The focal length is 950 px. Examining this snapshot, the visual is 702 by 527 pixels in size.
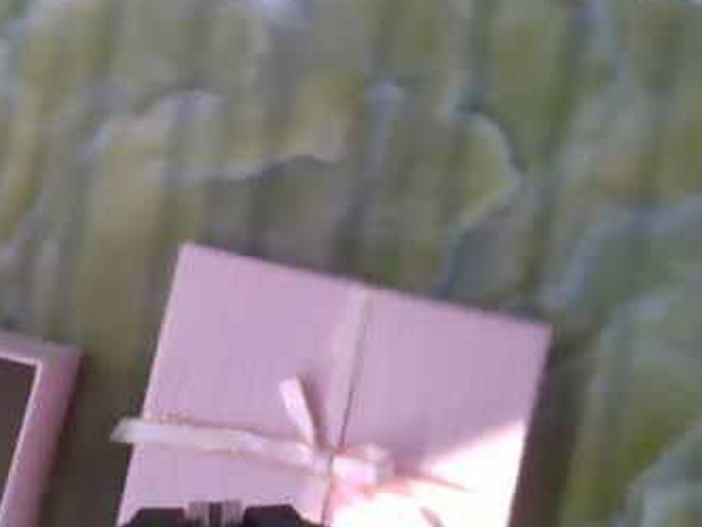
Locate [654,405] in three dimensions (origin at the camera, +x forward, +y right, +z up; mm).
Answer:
(424, 127, -60)

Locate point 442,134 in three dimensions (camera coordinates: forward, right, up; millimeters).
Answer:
(419, 39, 56)

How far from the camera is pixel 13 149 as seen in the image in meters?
0.404

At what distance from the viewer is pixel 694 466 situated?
0.425 metres

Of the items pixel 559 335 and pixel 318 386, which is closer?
pixel 318 386

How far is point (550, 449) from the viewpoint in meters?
0.420

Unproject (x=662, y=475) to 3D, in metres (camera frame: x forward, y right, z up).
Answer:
(0.424, 0.130, -0.089)

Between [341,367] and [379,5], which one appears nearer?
[341,367]

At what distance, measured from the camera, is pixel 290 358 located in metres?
0.391

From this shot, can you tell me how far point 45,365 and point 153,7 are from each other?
0.166m

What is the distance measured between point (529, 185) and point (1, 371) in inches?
9.51

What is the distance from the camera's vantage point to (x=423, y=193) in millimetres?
418

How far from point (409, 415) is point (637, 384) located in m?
0.101

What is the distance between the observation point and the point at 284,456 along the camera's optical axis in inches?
15.18

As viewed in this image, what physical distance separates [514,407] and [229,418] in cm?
11.6

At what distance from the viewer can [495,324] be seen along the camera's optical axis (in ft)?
1.313

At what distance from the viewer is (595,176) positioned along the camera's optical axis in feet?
1.391

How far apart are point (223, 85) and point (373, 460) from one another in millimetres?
170

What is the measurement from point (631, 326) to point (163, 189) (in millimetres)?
208

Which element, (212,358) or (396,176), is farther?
(396,176)

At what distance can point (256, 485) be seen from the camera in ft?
1.263
